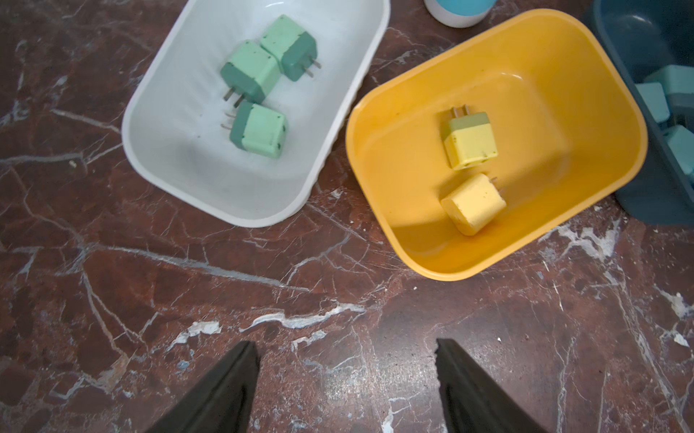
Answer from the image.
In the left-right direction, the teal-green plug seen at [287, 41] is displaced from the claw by 2.3 in to the left.
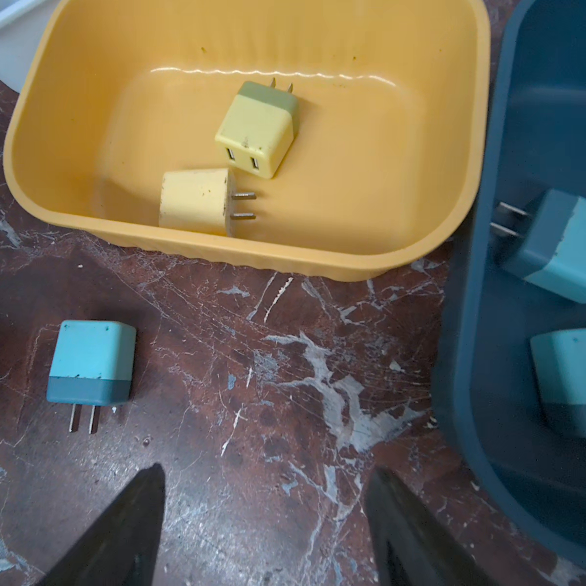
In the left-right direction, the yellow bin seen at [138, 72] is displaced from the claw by 3.8 in to the left.
